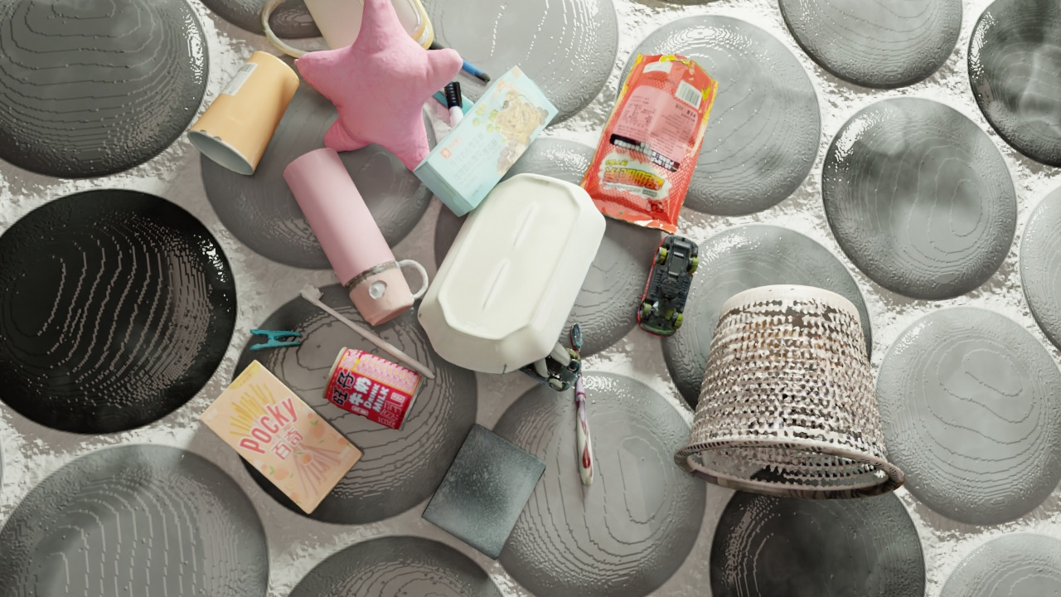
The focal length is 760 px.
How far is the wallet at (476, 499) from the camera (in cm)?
84.7
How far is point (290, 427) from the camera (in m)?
0.81
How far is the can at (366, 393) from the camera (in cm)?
82.2
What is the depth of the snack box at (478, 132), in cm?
87.3
